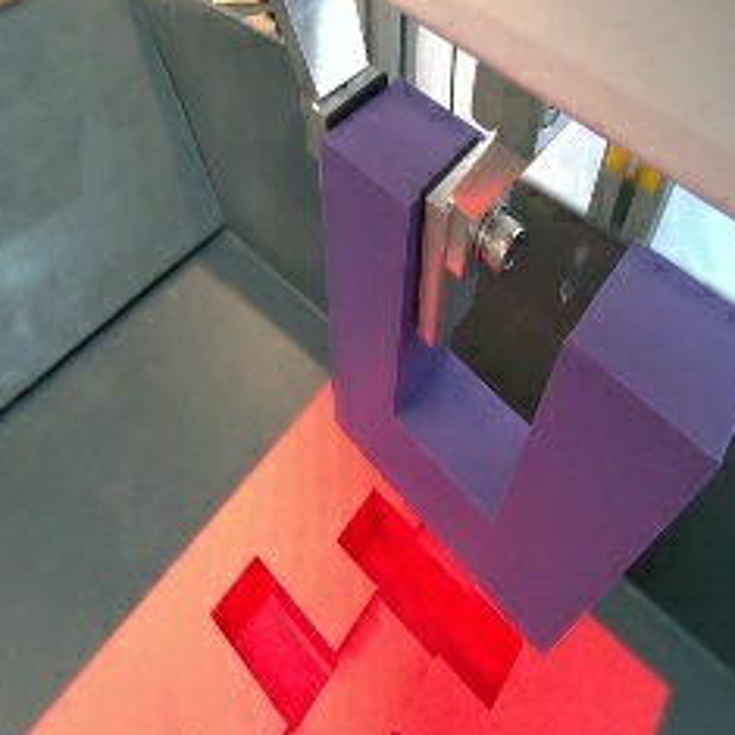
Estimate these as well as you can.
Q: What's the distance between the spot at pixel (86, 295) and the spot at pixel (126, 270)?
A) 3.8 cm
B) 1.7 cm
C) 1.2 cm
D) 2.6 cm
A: A) 3.8 cm
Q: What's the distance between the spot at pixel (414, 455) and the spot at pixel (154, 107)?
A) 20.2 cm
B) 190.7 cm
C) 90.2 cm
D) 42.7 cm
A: D) 42.7 cm
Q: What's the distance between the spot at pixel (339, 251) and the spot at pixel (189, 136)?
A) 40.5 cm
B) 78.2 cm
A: A) 40.5 cm
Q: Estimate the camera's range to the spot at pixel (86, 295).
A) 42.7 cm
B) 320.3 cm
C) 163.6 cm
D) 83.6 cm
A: A) 42.7 cm
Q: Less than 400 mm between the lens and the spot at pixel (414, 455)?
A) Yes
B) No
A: A) Yes
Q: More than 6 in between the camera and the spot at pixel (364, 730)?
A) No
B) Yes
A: B) Yes
